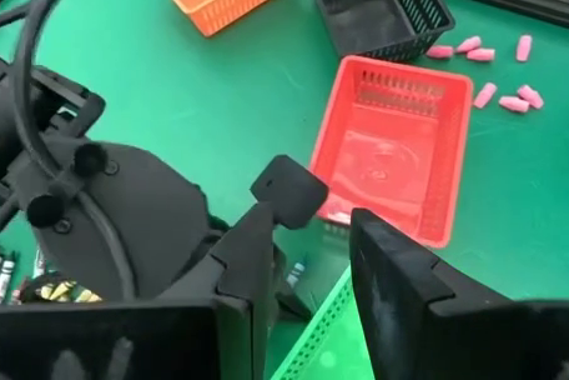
(1) What left/right and up/down correction puts the green basket seen at <327, 355> dead ahead of the jaws, in cm? Reply in plain English.
Solution: 3.2 centimetres to the right and 19.9 centimetres down, roughly.
(2) The green basket seen at <327, 355>: still ahead of the fingertips after they advance 30 centimetres in the direction they face? Yes or no?
Solution: No.
